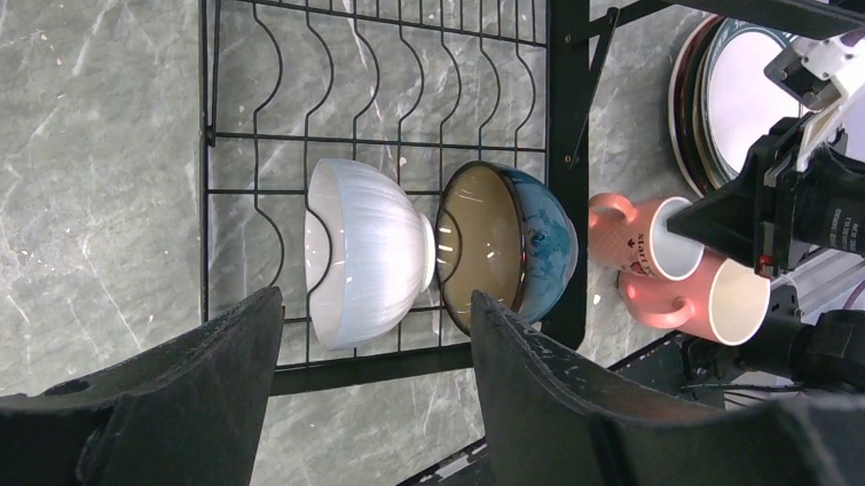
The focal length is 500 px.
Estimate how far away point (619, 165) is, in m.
0.49
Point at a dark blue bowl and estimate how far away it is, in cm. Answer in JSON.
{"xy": [549, 236], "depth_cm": 29.7}
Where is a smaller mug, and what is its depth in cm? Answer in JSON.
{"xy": [634, 245], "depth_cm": 40.3}
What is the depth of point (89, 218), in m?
0.32
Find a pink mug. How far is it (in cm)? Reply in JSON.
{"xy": [712, 305], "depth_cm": 40.3}
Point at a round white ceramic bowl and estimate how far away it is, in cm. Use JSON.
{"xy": [370, 251], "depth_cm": 26.1}
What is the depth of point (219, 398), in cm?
9.6
